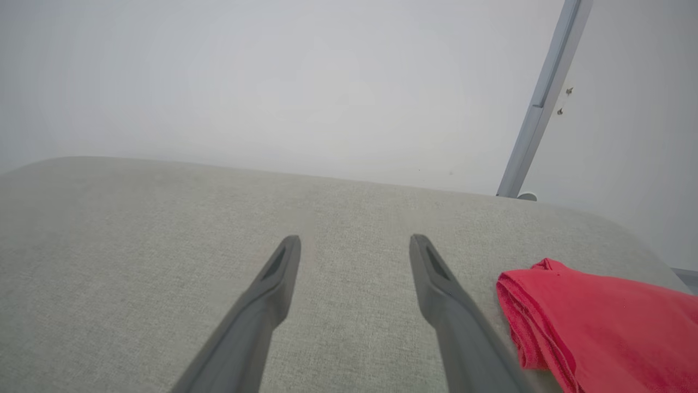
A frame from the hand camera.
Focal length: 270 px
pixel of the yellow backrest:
not in view
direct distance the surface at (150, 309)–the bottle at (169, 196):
bottle not visible
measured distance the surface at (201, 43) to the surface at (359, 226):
50.9 cm
